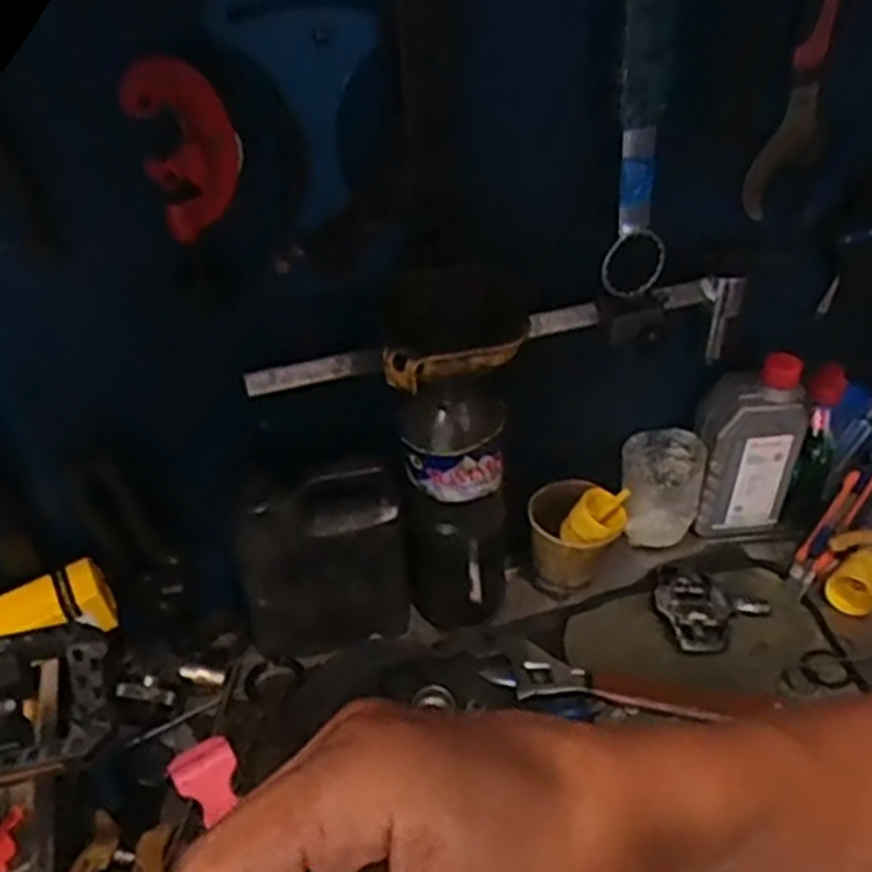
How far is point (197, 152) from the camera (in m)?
0.491
